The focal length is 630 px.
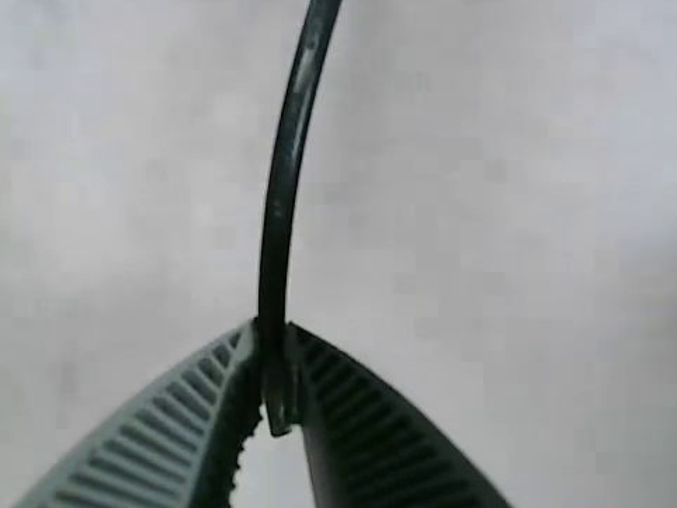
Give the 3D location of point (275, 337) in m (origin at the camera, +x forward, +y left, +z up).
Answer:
(0.123, 0.012, -0.016)

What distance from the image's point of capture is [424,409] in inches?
7.94

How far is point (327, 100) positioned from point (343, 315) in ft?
0.210

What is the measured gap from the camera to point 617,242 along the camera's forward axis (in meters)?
0.181

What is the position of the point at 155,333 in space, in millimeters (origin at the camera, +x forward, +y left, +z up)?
(196, 57, -25)

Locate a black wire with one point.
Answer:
(304, 101)

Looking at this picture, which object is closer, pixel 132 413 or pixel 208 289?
pixel 132 413

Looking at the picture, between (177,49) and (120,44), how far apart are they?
16mm

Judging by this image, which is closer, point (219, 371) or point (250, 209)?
point (219, 371)

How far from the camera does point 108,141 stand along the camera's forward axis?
17.5cm

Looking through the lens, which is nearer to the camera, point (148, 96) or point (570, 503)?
point (148, 96)

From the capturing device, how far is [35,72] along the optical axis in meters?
0.170

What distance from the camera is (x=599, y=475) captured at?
20.8 cm

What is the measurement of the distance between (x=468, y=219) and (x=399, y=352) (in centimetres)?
4.6

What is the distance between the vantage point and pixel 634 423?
7.91 inches

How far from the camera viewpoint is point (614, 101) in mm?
168

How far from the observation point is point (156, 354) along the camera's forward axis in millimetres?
199

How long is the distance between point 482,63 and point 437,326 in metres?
0.076
